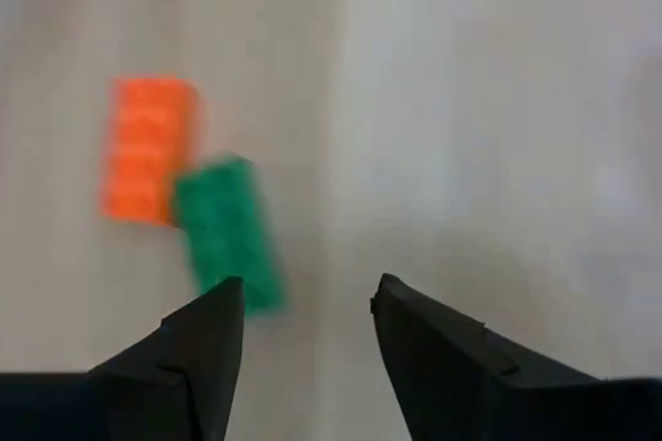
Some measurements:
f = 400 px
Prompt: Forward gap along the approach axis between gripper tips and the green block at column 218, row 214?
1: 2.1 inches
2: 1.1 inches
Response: 1

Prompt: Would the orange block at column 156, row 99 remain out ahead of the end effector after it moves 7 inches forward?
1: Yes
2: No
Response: 2

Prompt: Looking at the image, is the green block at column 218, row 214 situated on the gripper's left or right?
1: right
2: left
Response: 2

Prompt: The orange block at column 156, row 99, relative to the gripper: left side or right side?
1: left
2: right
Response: 1

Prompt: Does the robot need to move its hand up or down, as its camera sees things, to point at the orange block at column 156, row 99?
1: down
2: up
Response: 2

